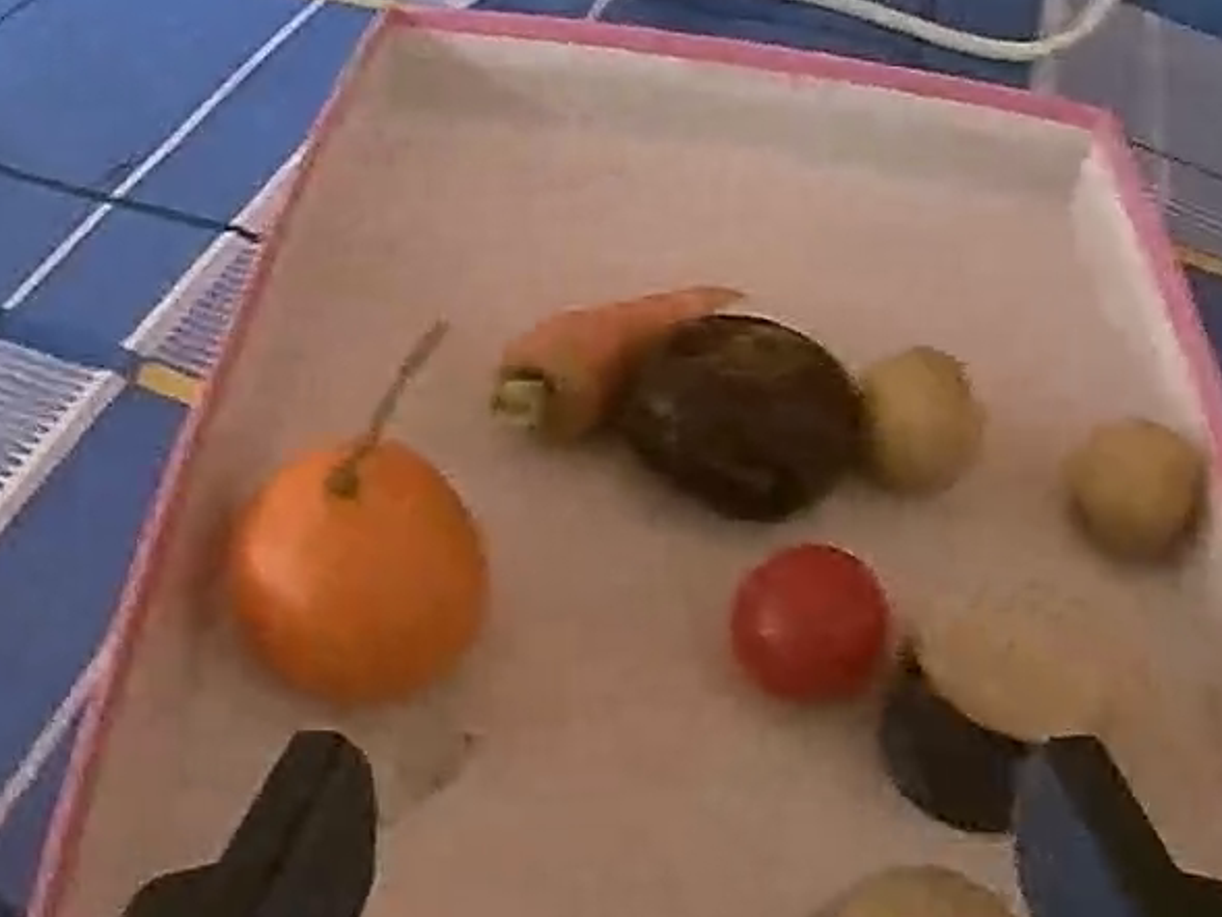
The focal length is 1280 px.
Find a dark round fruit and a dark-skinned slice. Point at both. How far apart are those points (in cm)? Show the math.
Dark round fruit: at (745, 415), depth ~ 22.0 cm
Dark-skinned slice: at (994, 706), depth ~ 17.8 cm
Offset across the image ~ 5.4 cm
Depth offset = 22.0 - 17.8 = 4.2 cm
Distance = sqrt(offset across the image**2 + depth offset**2) = sqrt(5.4**2 + 4.2**2) = 6.8 cm
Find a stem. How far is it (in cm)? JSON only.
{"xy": [347, 474], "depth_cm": 18.0}
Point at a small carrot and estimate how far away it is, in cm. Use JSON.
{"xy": [600, 353], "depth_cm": 22.9}
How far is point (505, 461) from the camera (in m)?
0.23
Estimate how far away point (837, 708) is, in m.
0.20
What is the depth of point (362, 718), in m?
0.19
